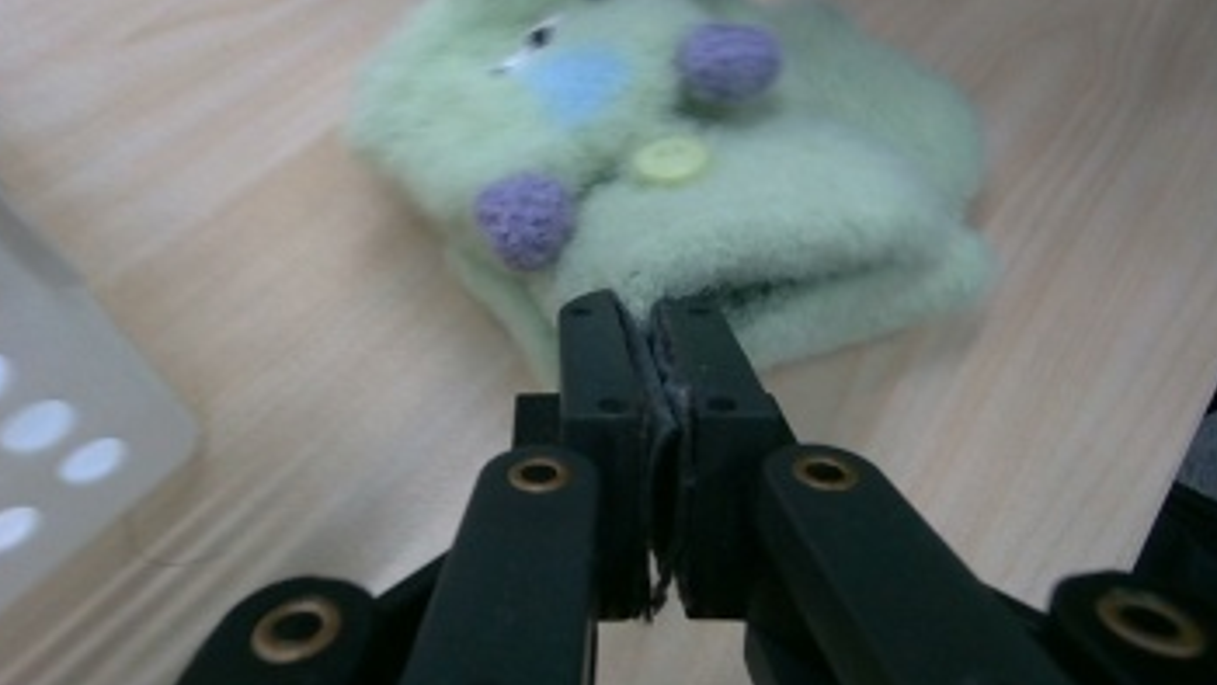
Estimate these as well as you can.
In standard image coordinates, is the x value of the green cloth at column 811, row 231 greater than half the image width?
Yes.

Which side of the image centre is crowded by the green cloth at column 811, row 231, right or left?
Right.

